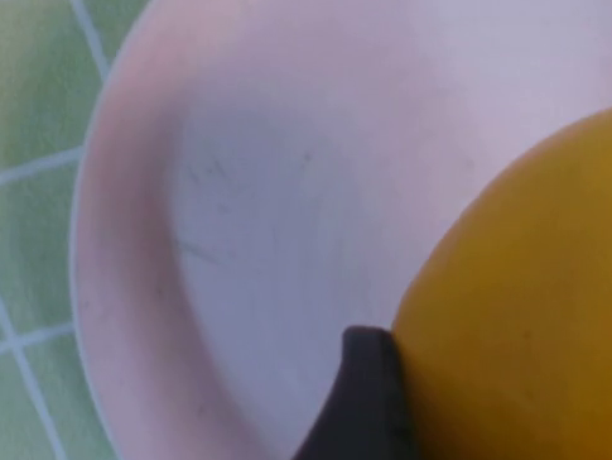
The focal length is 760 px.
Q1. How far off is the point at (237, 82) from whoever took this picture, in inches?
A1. 7 in

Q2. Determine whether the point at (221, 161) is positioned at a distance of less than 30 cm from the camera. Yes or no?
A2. yes

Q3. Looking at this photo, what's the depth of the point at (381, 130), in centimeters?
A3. 18 cm

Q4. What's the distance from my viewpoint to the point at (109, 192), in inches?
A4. 7 in

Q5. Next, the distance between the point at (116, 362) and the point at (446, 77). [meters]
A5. 0.10 m

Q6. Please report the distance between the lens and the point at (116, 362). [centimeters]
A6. 19 cm

